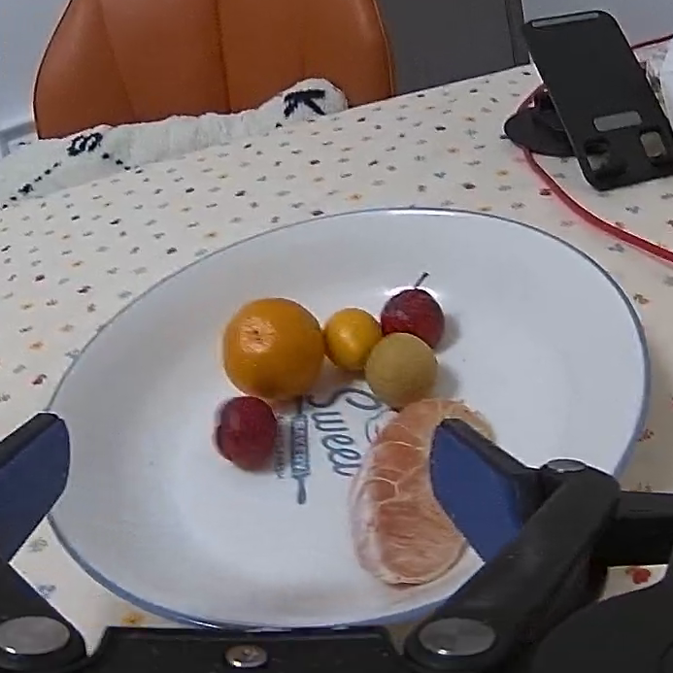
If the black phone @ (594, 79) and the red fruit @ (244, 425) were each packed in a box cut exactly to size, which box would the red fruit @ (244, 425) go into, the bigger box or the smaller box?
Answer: the smaller box
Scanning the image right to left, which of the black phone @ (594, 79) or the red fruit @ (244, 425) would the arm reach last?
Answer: the red fruit
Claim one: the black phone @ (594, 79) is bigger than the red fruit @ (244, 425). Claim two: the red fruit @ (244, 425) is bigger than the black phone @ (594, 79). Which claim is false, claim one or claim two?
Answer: claim two
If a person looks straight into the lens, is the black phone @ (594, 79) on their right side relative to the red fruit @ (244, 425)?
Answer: no
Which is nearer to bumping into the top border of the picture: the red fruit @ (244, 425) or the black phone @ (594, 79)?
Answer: the black phone
